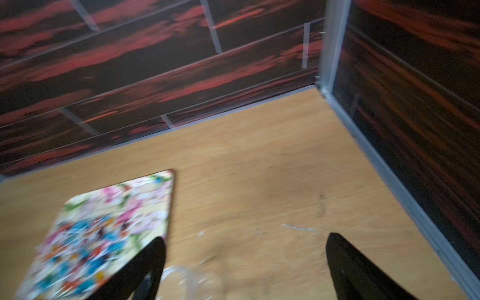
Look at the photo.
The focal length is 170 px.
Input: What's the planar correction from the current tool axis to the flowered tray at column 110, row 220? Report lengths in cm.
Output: 30.5 to the left and 22.0 down
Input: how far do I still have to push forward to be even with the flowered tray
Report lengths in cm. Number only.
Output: 20.9
